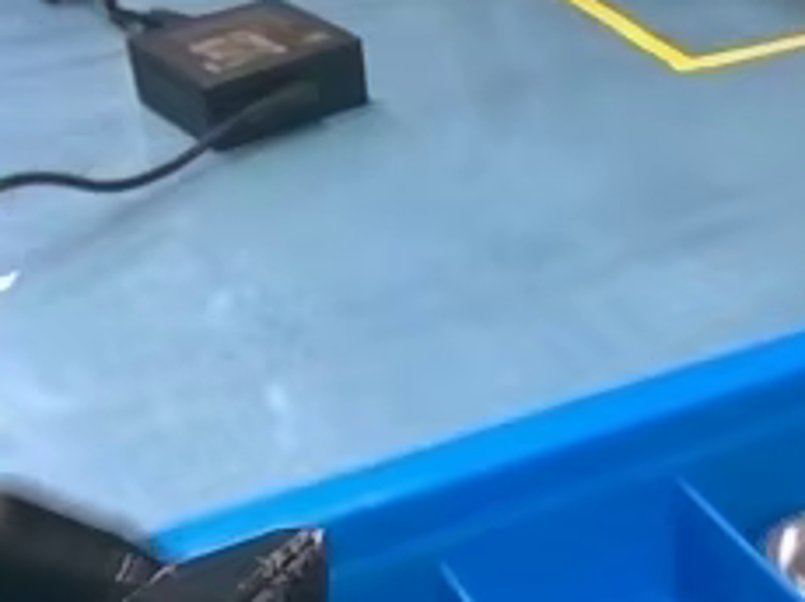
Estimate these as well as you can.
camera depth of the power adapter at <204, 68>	55.8 centimetres.
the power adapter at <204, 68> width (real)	9.4 centimetres.
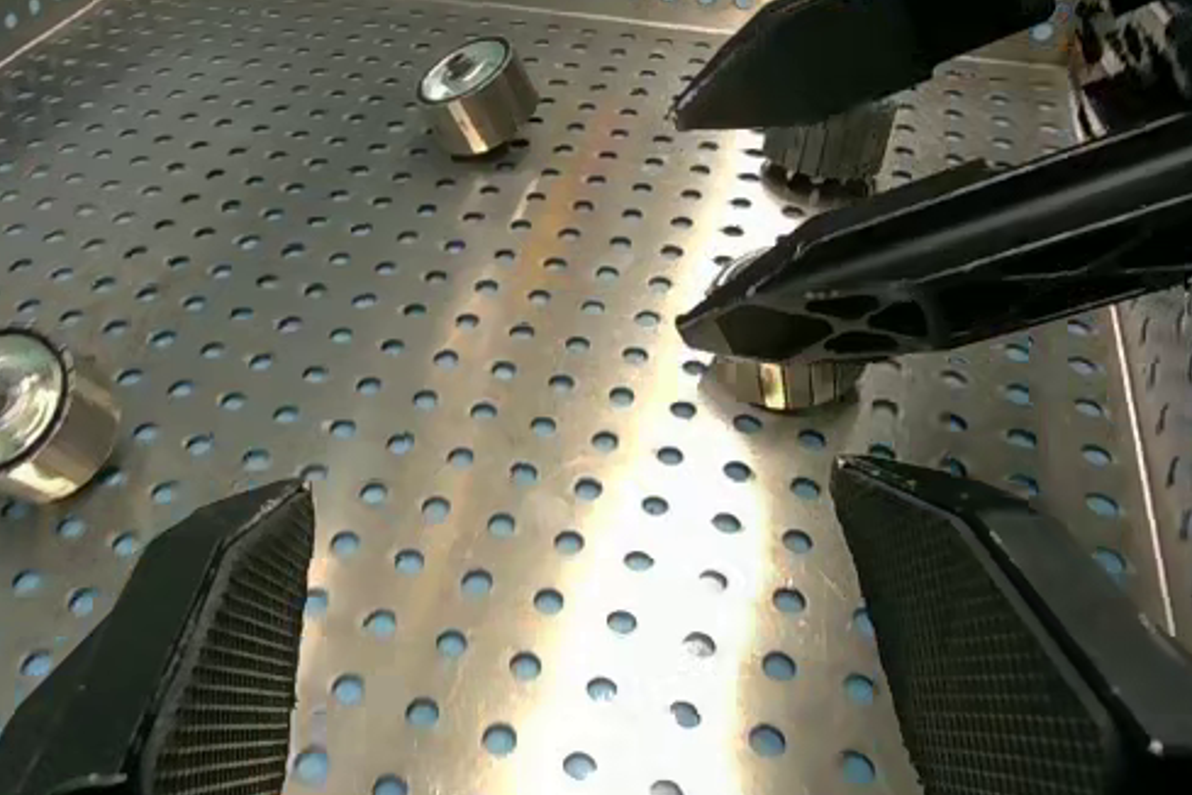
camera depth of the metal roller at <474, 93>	31.8 centimetres.
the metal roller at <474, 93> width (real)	3.5 centimetres.
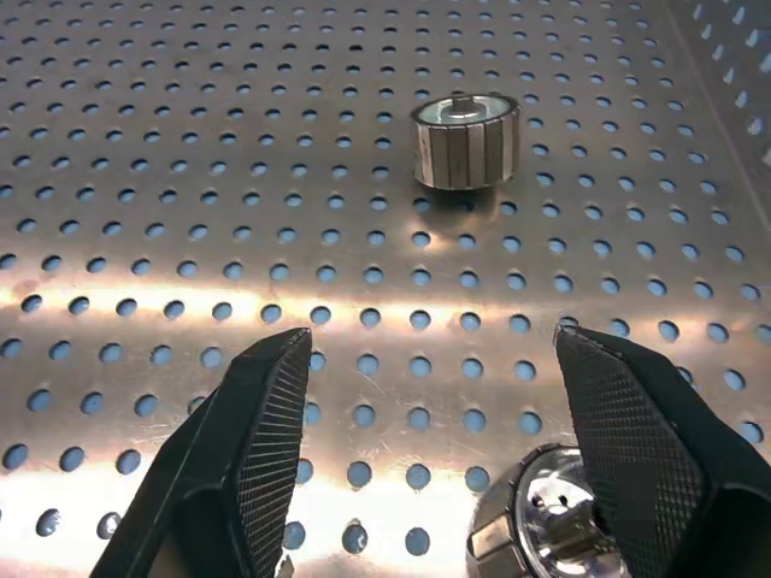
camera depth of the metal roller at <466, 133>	15.4 centimetres.
